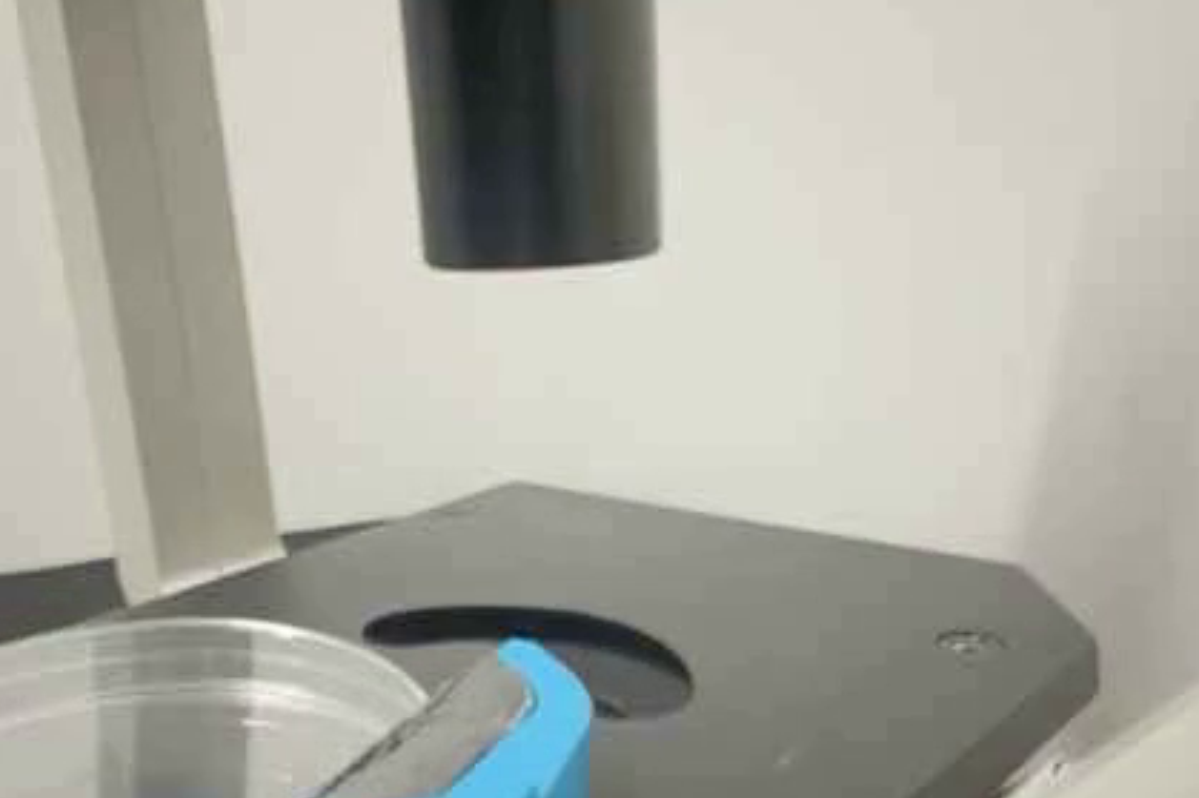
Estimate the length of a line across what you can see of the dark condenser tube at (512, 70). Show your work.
Physical size ≈ 4.5 cm
Endpoints: (406, 71), (652, 69)
Size in pixels = sqrt((652 - 406)^2 + (71 - 69)^2) = 246 px
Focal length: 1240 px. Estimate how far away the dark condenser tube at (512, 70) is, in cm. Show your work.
Depth = focal length * physical size / size in pixels = 1240 * 4.5 / 246 = 22.7 cm
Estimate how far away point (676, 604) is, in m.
0.296
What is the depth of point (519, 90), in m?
0.223
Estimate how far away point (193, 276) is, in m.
0.351
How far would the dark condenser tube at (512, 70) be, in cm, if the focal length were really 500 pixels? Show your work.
Depth = focal length * physical size / size in pixels = 500 * 4.5 / 246 = 9.1 cm
